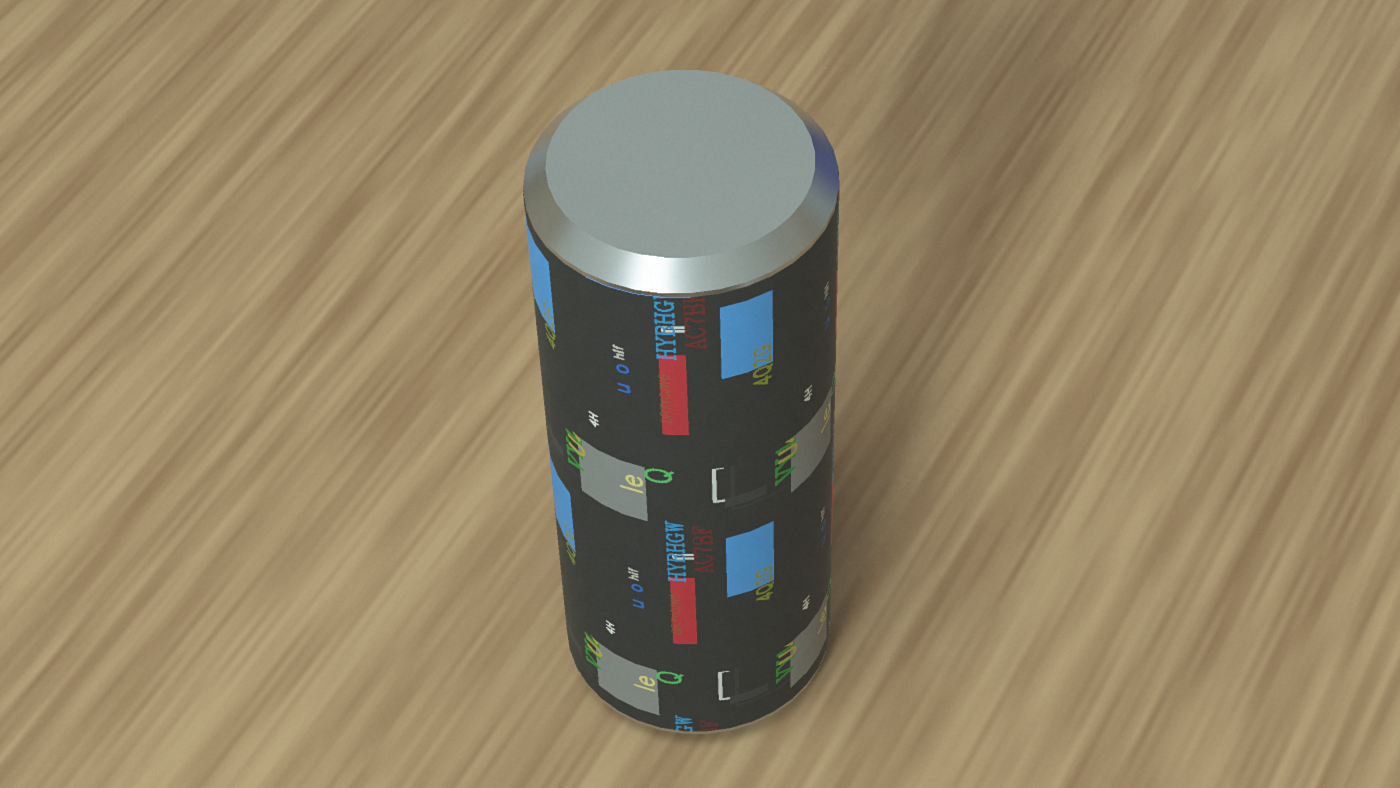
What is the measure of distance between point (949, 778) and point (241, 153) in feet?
0.782

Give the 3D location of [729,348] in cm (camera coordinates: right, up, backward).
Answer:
(0.5, 0.8, -45.5)

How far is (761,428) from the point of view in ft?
1.554

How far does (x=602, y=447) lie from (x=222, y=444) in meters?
0.145

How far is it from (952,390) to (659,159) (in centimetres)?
16.0

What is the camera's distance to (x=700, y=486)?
48.0cm

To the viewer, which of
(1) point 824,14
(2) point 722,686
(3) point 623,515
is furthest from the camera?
(1) point 824,14

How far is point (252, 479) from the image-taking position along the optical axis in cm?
58.8

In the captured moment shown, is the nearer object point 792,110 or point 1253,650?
point 792,110

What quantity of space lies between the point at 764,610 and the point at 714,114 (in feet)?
0.331

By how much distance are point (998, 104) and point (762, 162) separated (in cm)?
21.5

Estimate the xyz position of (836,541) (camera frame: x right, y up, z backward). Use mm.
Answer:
(29, -31, -574)

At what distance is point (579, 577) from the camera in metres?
0.518

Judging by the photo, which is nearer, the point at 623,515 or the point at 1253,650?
the point at 623,515

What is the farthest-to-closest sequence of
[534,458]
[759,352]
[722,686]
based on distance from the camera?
[534,458] → [722,686] → [759,352]

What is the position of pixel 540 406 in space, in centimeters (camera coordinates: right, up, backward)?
(-3.5, -0.3, -60.0)

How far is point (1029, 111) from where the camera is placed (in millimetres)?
658

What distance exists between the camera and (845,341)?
24.04 inches

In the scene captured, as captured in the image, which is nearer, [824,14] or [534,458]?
[534,458]

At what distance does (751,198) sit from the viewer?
451 mm

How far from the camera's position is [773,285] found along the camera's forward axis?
0.448 m

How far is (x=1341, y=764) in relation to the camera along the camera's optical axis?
535 mm

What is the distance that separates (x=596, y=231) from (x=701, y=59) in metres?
0.233
